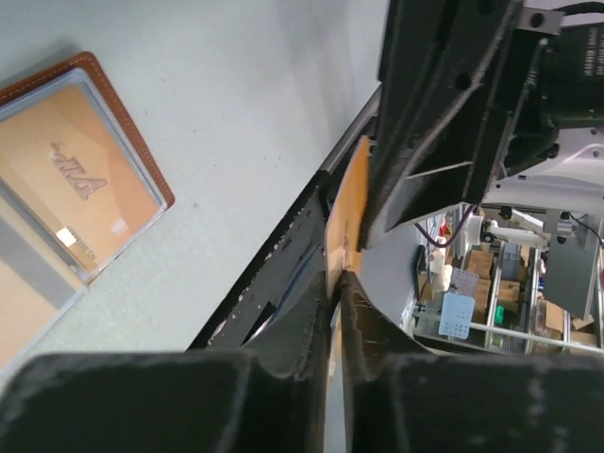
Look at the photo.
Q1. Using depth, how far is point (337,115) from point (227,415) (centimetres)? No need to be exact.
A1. 50

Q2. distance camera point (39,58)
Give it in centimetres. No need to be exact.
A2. 21

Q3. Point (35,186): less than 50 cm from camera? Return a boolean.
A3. True

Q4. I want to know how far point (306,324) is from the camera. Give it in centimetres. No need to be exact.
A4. 9

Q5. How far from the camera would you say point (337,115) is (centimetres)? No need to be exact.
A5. 50

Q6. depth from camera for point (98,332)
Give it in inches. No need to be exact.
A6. 10

